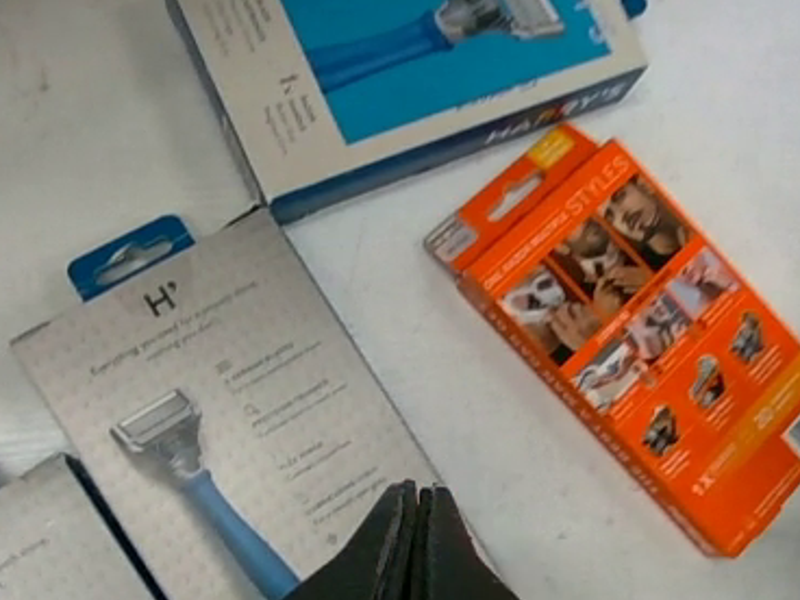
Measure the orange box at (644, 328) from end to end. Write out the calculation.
Physical span ≈ 19.4 cm
Endpoints: (502, 175), (792, 487)
Span in the image = √((792 − 502)² + (487 − 175)²) = 426 px
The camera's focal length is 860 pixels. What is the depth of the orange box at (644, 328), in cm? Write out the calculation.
Distance = focal length × physical span ÷ span in the image = 860 × 19.4 ÷ 426 = 39.2 cm
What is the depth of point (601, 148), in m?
0.39
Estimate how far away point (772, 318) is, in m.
0.40
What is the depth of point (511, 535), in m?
0.38
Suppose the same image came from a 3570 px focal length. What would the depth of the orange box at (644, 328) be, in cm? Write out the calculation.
Distance = focal length × physical span ÷ span in the image = 3570 × 19.4 ÷ 426 = 162.6 cm
